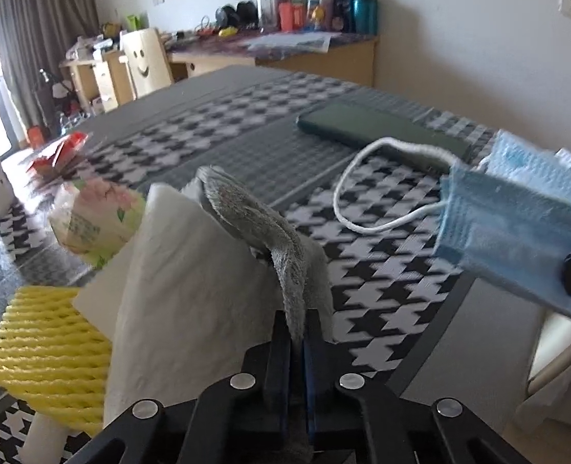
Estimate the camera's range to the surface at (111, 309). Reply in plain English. About 10.6 cm.
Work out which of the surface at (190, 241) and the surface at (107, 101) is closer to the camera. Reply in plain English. The surface at (190, 241).
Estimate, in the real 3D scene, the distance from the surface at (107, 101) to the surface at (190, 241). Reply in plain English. Estimated: 200.9 cm.
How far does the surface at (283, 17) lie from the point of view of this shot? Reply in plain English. I'd say 95.6 cm.
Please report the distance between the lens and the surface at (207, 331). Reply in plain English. I'd say 10.1 cm.
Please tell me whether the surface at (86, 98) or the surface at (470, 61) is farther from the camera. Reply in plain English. The surface at (86, 98), it's more distant.
